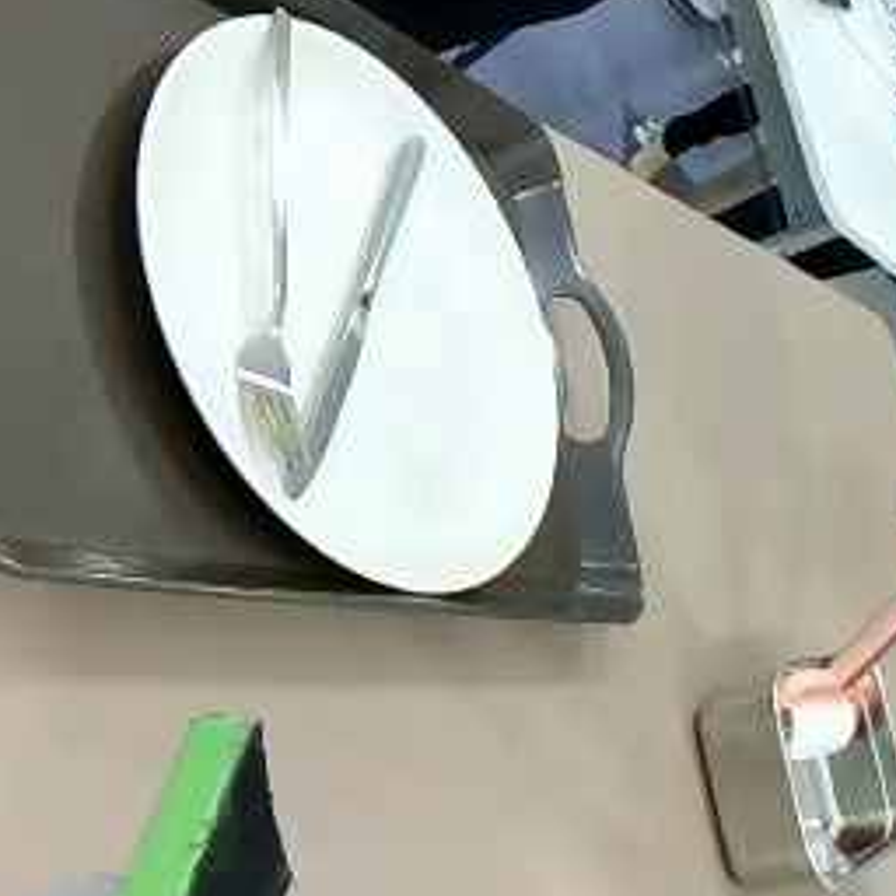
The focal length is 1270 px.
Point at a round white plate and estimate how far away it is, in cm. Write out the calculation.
Location: (435, 481)
Endpoints: (209, 32), (483, 580)
Span in the image = √((483 − 209)² + (580 − 32)²) = 613 px
Physical span ≈ 25.0 cm
Distance = focal length × physical span ÷ span in the image = 1270 × 25.0 ÷ 613 = 51.8 cm
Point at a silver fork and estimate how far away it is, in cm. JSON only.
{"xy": [264, 365], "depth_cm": 46.2}
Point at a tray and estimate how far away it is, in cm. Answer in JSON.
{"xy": [75, 470], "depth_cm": 38.5}
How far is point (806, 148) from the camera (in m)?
1.441
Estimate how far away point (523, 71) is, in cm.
280.8
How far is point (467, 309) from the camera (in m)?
0.591
